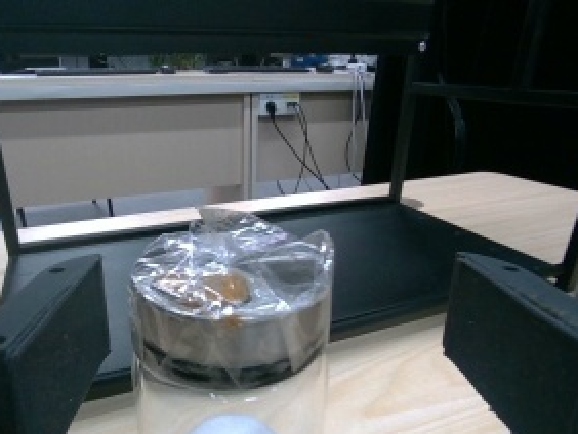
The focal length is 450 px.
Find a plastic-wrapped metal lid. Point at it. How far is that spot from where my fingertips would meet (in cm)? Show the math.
Where the fingertips would meet: at (279, 275), depth ≈ 11.4 cm
Plastic-wrapped metal lid: at (216, 326), depth ≈ 10.0 cm
Forward = object depth − fingertip depth = 10.0 − 11.4 = -1.4 cm
Right of the fingertips ≈ -1.5 cm
Down from the fingertips ≈ 1.1 cm
Total distance = √(forward² + right² + down²) = √((-1.4)² + (-1.5)² + 1.1²) = 2.3 cm
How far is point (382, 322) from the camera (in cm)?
28.3
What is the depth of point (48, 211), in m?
2.409
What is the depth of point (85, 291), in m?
0.089
